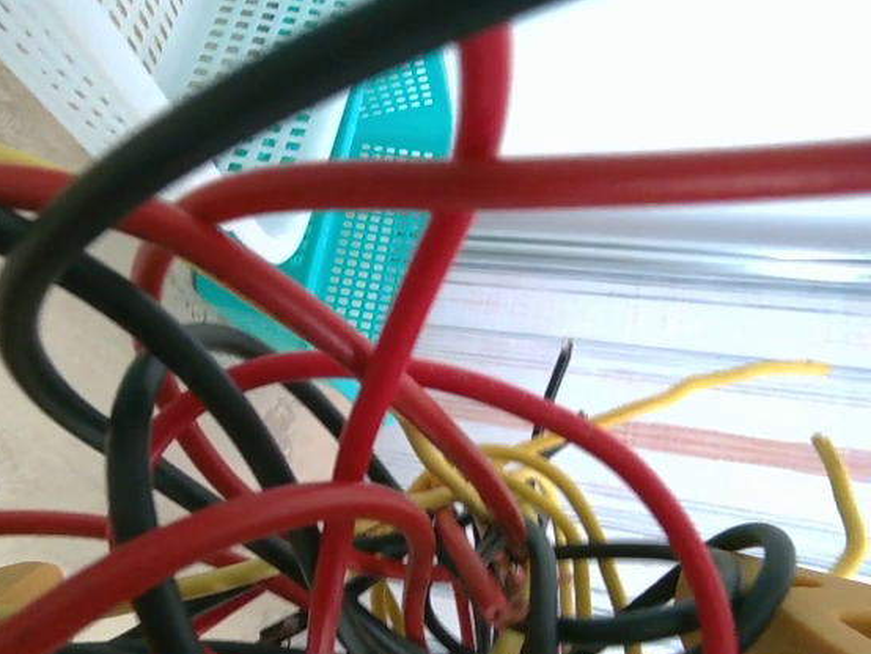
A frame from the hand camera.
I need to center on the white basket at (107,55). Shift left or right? The lateral correction needed for the white basket at (107,55) is to the left.
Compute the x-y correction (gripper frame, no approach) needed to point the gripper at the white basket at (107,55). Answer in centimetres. To center the white basket at (107,55) on the tool axis, the gripper moves 8.3 cm to the left and 7.4 cm up.
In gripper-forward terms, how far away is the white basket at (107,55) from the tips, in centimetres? Along where the gripper points, the separation between its tips and the white basket at (107,55) is 14.6 cm.
